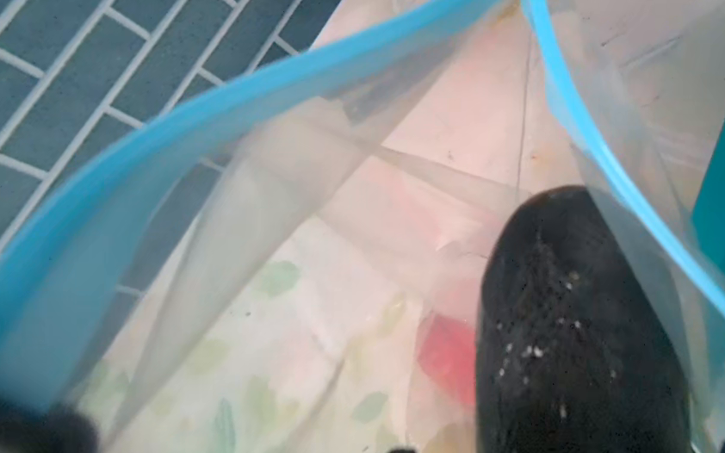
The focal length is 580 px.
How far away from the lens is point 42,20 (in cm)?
51.3

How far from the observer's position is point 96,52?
1.773ft

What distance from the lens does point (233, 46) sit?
23.45 inches

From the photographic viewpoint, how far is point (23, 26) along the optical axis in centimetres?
50.9

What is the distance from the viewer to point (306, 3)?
2.030 feet

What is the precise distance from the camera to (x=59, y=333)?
79mm

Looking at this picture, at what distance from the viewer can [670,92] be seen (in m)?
0.32
